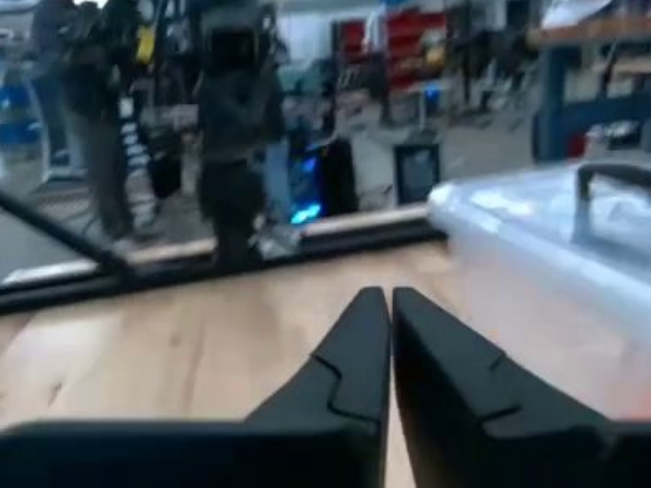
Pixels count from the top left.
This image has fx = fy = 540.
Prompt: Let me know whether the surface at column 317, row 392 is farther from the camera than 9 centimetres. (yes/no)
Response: No

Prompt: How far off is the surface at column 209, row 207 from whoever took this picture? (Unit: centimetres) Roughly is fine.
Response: 70 centimetres

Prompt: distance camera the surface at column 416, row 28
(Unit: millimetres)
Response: 4862 millimetres

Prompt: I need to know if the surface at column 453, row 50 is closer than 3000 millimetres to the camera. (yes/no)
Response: No

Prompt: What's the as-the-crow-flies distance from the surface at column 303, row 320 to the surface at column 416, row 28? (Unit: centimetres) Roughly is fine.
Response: 482 centimetres

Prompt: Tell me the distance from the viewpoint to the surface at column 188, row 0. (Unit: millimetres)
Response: 509 millimetres

